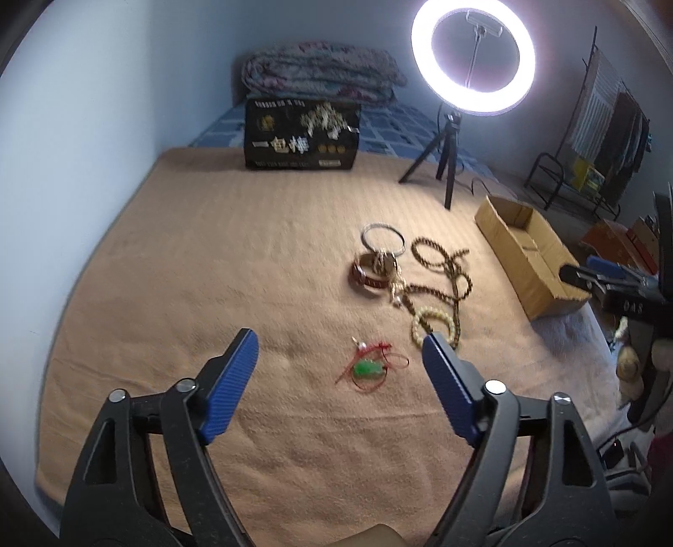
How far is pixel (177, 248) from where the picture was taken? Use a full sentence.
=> Pixel (177, 248) sits 318 mm from the camera.
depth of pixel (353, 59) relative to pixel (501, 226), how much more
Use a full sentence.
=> The difference in camera distance, pixel (353, 59) minus pixel (501, 226), is 475 mm.
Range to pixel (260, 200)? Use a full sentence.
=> From the lens, pixel (260, 200) is about 421 mm away.
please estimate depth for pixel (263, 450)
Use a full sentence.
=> The estimated depth of pixel (263, 450) from the camera is 180 mm.
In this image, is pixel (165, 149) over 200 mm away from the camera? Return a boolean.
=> true
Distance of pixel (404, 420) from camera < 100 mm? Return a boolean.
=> false
